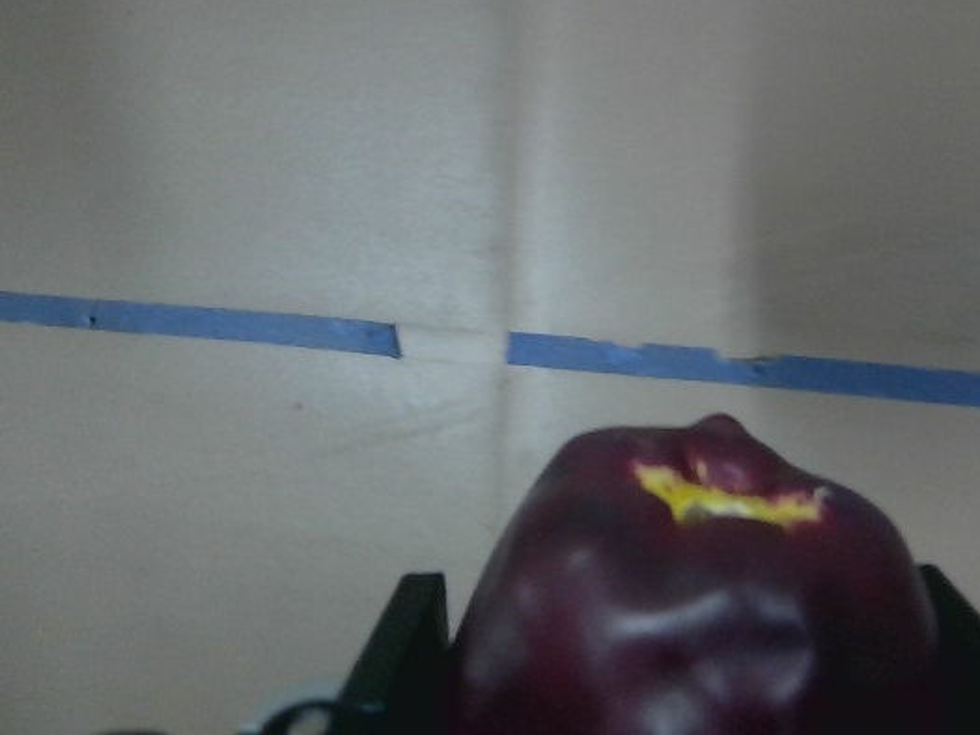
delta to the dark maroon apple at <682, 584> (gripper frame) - right 0 centimetres, up 1 centimetre, back 2 centimetres
